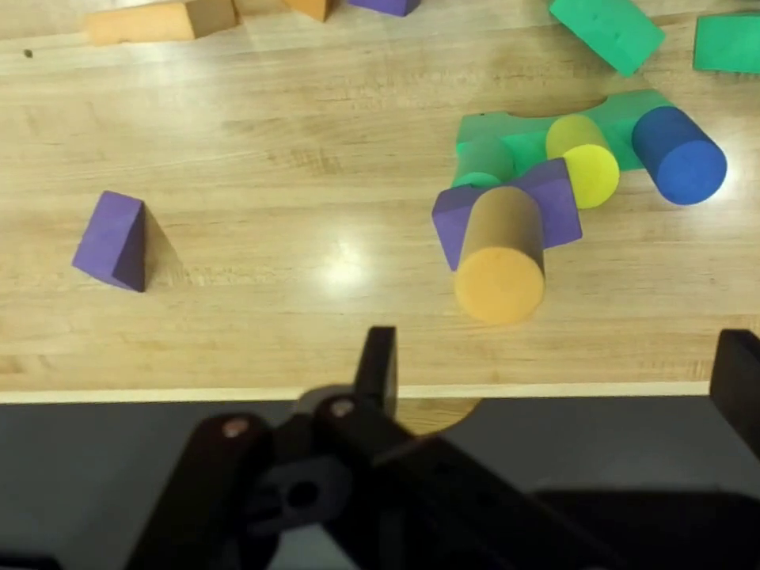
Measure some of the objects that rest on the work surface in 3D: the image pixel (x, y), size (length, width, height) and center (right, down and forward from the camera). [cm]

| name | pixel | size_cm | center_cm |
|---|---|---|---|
| purple block | [110, 250] | [8.6, 4.3, 5.0] | [-23.8, -3.4, 56.1] |

